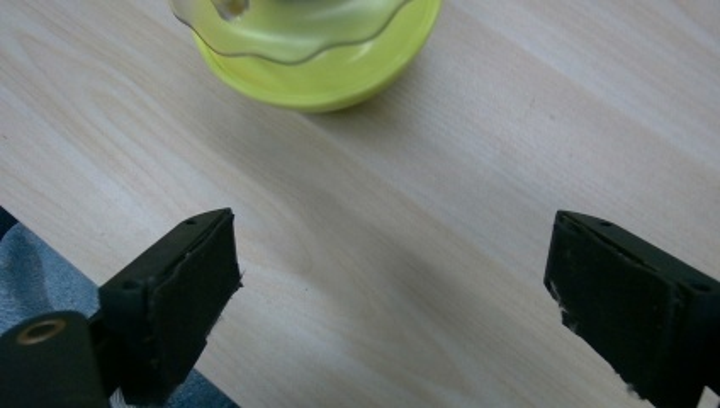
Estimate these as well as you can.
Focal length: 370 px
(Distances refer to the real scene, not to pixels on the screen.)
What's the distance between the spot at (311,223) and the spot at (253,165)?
Looks like 1.4in.
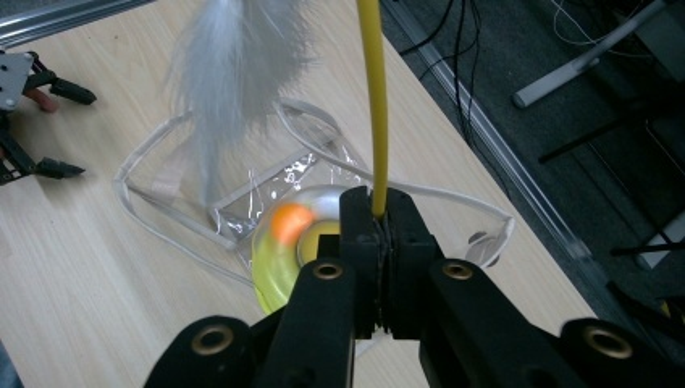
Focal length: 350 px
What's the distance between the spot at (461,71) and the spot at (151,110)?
Looks like 48.0in.
